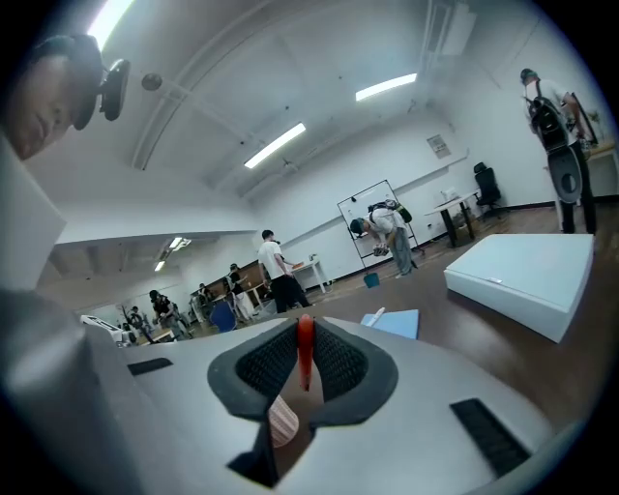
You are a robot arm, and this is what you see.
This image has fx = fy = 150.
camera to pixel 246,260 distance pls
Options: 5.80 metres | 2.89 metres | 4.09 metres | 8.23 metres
4.09 metres

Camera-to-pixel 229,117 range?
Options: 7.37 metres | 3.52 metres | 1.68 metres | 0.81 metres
1.68 metres

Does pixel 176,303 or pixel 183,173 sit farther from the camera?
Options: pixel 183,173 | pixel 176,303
pixel 176,303

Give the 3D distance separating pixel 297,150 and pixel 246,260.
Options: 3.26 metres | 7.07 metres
3.26 metres

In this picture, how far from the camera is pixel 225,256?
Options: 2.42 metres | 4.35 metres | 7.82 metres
4.35 metres

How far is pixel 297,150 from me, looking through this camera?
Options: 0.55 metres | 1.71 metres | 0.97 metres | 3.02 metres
3.02 metres

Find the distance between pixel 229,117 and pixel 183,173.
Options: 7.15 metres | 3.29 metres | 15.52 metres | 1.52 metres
1.52 metres

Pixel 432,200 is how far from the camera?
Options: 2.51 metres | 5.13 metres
2.51 metres

